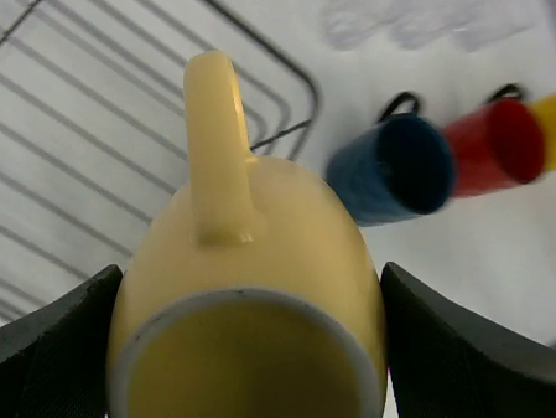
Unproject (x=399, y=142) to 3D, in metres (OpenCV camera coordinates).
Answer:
(0.112, -0.062, 0.454)

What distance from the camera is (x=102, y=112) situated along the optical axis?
0.382 metres

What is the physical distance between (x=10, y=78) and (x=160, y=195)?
0.464 feet

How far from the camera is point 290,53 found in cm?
48.4

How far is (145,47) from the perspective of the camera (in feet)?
1.361

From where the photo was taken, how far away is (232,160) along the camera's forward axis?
0.106 metres

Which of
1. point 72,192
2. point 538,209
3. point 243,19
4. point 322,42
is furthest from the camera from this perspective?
point 538,209

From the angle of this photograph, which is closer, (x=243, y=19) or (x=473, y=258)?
(x=243, y=19)

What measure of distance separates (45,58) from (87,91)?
3.9 centimetres

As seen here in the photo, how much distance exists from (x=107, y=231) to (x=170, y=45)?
17.7 centimetres

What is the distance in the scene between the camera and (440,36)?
58.9cm

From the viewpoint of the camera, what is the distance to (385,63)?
54.0 centimetres

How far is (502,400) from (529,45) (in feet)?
2.341

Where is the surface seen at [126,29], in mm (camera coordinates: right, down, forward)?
(-130, -154, 411)

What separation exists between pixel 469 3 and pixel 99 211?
49.7 centimetres

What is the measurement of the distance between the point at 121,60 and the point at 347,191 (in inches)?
8.81

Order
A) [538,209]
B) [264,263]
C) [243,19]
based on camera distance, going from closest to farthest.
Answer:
[264,263] < [243,19] < [538,209]

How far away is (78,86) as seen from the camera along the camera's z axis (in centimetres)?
37.8

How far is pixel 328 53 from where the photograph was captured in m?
0.506

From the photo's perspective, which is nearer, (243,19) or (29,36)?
(29,36)

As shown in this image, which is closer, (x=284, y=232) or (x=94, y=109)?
(x=284, y=232)

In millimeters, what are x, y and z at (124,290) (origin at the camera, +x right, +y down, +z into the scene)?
(-34, 18, 107)

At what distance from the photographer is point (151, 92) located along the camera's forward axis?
1.333 ft
